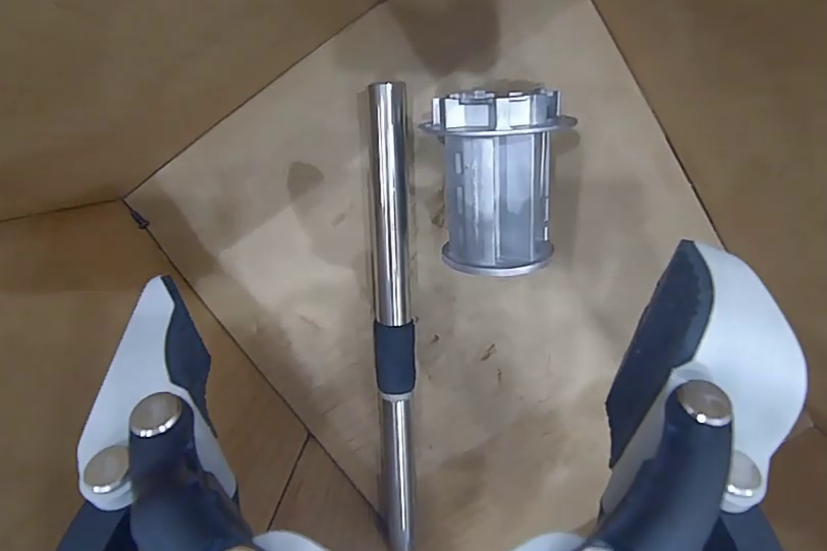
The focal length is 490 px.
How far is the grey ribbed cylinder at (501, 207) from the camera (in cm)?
17.7
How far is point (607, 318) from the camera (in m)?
0.239
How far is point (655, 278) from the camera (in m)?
0.236
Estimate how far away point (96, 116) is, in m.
0.137
